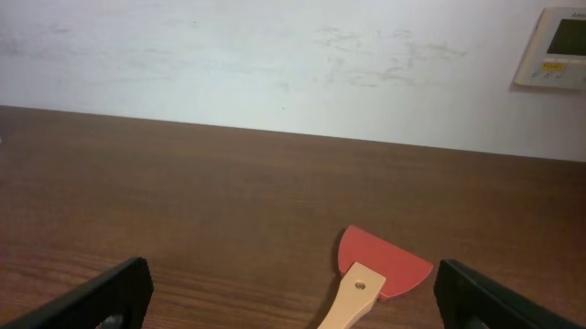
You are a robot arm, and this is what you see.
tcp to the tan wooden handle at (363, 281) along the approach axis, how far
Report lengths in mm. about 141 mm
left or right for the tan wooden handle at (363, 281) right
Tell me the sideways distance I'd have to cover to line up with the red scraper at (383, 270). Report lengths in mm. 94 mm to the right
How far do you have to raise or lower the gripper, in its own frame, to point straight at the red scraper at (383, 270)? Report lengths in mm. 154 mm down
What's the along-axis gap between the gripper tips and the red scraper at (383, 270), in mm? about 158 mm
